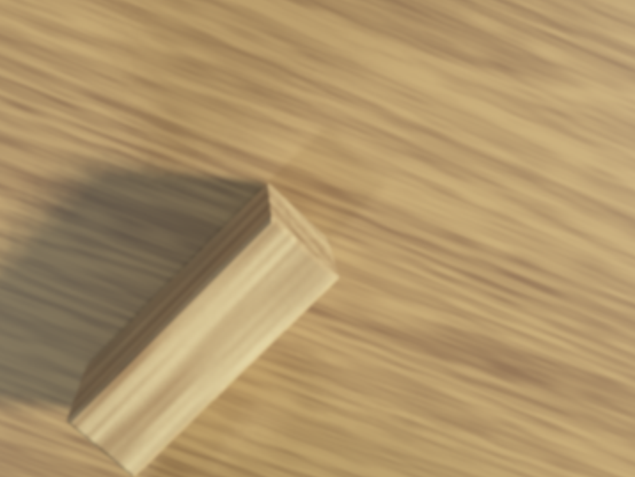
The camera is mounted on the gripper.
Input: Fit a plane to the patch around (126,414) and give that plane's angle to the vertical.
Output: Approximately 90°.
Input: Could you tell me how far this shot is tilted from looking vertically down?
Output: Approximately 17°.
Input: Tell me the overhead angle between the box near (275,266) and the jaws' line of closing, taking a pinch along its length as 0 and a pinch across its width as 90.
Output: Approximately 46°.
